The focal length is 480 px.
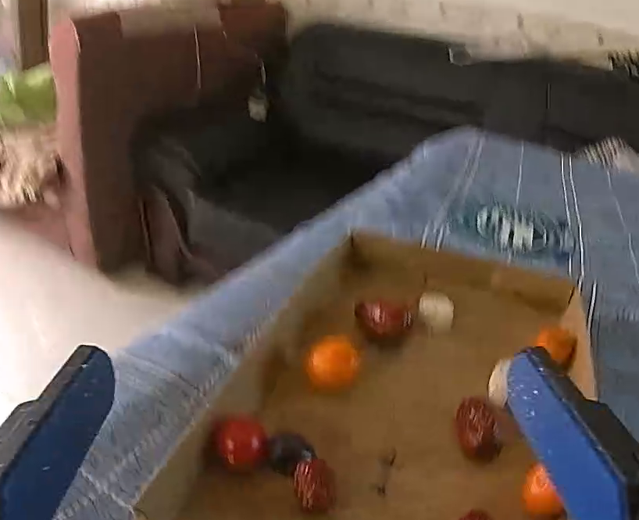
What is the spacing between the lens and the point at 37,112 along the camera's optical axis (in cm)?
190.8

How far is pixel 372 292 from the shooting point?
0.400m

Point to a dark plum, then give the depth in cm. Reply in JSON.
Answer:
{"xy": [285, 452], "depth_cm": 24.3}

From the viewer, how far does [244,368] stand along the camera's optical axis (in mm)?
276

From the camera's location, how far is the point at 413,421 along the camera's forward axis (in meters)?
0.284

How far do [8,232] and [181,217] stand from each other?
100.7cm

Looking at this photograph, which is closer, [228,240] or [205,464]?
[205,464]

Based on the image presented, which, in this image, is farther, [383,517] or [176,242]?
[176,242]

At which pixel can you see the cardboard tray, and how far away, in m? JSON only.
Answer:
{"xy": [269, 333], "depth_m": 0.303}

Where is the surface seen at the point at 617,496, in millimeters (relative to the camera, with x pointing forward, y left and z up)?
(60, -48, -40)

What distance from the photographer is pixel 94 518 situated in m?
0.201

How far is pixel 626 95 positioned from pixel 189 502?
1.520m

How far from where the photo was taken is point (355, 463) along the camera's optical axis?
0.839 feet

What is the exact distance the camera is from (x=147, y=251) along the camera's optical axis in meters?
1.640

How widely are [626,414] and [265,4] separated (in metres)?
1.885

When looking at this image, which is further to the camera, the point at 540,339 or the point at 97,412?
the point at 540,339

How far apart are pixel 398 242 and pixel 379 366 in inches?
4.89

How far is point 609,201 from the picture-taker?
0.603m

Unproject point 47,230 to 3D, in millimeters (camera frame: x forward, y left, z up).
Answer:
(1703, 1087, 96)
